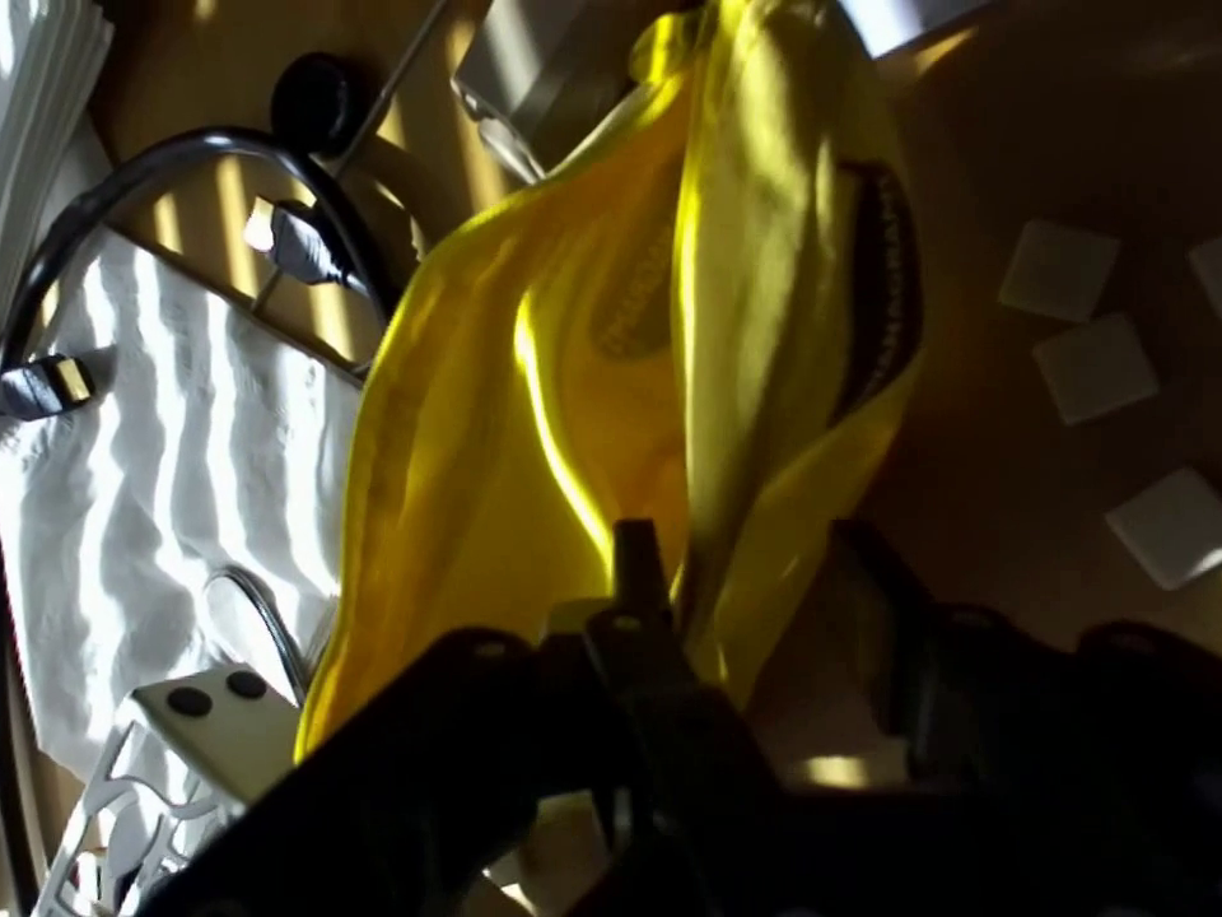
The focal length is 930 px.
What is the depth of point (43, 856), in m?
0.322
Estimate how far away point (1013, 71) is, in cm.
20.6
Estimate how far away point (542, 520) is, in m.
0.181
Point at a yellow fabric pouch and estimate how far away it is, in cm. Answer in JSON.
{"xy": [648, 367], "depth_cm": 17.7}
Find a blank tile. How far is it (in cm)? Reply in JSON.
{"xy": [1095, 361], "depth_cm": 19.6}
